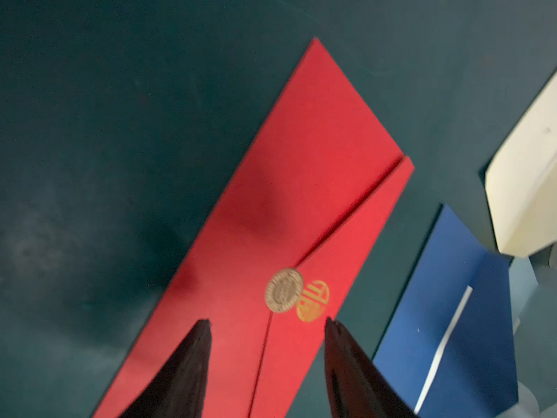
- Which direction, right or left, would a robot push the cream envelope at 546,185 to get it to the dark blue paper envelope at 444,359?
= left
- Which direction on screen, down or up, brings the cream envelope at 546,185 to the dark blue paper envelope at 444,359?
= down
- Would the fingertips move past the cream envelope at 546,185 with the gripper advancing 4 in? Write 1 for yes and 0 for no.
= 0
